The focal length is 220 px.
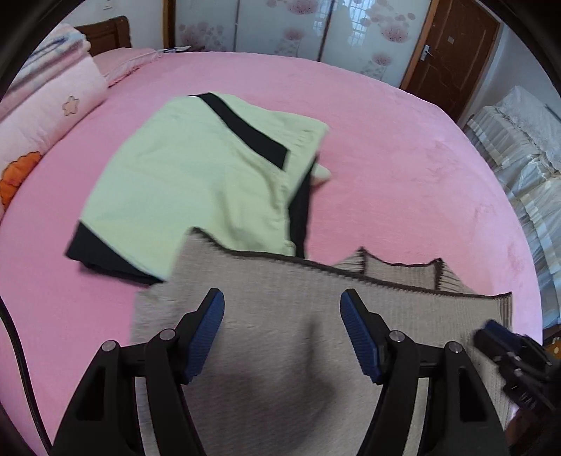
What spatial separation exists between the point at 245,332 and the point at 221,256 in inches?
2.60

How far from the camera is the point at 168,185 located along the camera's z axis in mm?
207

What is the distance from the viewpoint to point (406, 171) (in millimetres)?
353

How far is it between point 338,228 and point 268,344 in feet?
0.53

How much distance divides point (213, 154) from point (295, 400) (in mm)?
266

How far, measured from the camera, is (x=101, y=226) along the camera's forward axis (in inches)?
6.47

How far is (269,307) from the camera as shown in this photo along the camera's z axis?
0.16 meters

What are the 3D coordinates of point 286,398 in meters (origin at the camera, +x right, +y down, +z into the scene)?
(0.006, 0.118, 0.127)

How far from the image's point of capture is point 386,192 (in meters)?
0.31

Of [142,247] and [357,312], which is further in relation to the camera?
[142,247]

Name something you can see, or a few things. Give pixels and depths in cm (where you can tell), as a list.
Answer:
- brown door (452, 53)
- beige ribbed knit sweater (281, 298): 16.5 cm
- pink bed cover (403, 168): 35.6 cm

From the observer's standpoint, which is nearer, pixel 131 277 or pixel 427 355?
pixel 427 355

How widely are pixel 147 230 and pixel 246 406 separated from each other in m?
0.17

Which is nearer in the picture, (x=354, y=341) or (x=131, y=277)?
(x=354, y=341)

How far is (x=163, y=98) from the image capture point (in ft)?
1.42

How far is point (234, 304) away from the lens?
0.528ft

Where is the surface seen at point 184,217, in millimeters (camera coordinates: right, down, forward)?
(-92, -20, 197)

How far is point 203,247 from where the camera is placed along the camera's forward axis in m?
0.18
